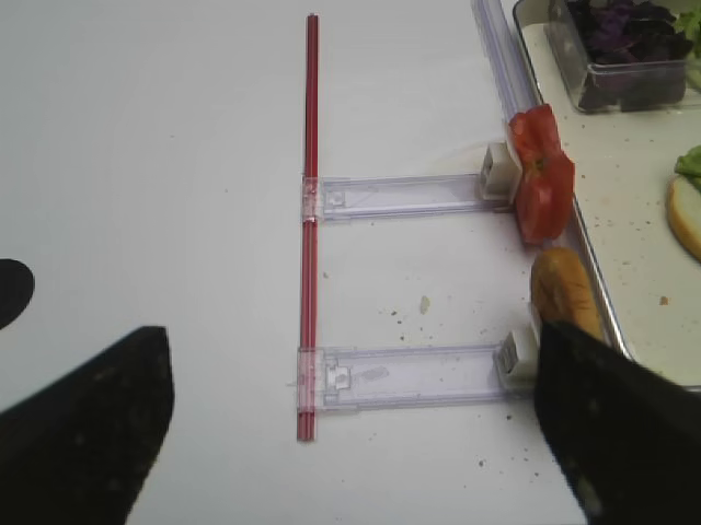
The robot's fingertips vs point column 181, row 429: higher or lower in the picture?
higher

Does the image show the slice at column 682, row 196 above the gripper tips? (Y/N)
Y

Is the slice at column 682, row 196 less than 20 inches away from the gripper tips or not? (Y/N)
Y

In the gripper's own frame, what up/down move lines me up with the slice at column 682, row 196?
down: 1.6 inches

